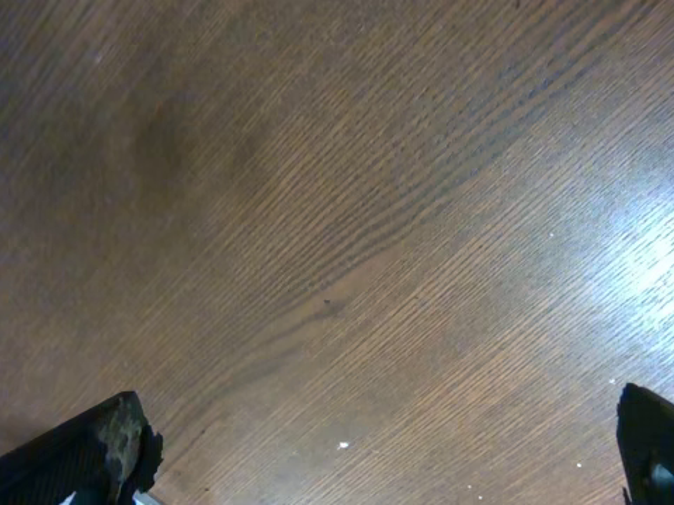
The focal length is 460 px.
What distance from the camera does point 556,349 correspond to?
0.23 metres

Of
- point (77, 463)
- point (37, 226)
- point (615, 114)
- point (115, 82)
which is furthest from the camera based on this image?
point (37, 226)

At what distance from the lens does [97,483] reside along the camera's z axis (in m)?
0.08

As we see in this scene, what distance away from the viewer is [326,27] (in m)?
0.21

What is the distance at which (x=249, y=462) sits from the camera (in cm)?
27.4

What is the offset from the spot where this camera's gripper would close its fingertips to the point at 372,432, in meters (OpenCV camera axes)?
(0.015, 0.068, 0.164)

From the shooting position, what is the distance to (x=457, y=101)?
0.681 feet

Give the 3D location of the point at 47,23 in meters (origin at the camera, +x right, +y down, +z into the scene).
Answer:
(-0.137, -0.109, 0.222)

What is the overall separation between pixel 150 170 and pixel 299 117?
0.265 feet

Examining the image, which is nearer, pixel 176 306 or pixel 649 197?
pixel 649 197

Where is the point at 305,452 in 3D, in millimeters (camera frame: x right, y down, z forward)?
(-18, 117, 267)

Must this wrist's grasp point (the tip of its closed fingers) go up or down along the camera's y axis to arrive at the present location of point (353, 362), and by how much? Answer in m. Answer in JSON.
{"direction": "down", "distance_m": 0.026}

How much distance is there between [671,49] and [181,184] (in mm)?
237

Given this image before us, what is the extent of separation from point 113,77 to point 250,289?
0.403 feet

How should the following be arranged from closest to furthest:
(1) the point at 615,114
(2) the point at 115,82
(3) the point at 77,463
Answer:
(3) the point at 77,463, (1) the point at 615,114, (2) the point at 115,82

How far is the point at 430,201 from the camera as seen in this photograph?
0.22 meters

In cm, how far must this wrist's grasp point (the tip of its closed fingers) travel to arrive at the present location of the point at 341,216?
14.4

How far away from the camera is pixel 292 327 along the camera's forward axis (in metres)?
0.25

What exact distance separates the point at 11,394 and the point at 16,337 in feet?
0.13

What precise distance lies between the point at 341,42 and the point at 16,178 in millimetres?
182

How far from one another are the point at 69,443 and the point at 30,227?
221 mm

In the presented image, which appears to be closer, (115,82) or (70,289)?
(115,82)

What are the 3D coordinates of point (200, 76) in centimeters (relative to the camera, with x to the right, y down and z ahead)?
(-6.5, -8.4, 21.9)

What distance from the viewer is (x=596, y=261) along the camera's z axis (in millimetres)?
218

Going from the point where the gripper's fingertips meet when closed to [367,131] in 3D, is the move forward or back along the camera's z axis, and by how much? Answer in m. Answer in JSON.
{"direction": "forward", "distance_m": 0.121}

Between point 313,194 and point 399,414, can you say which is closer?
point 313,194

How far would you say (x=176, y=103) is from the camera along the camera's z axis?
224mm
